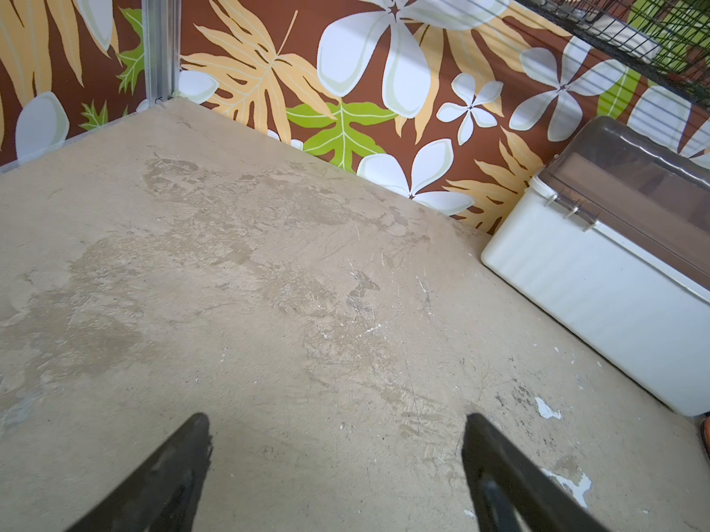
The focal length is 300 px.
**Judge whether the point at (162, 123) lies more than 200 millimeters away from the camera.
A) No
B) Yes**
B)

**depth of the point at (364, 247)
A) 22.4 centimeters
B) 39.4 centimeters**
B)

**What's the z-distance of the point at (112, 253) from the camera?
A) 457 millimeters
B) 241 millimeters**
B)

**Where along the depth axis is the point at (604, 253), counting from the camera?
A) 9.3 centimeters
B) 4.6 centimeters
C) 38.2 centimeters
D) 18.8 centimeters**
C)

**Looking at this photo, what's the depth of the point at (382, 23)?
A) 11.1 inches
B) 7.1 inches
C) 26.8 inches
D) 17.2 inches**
D)

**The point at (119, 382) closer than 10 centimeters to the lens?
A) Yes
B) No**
B)

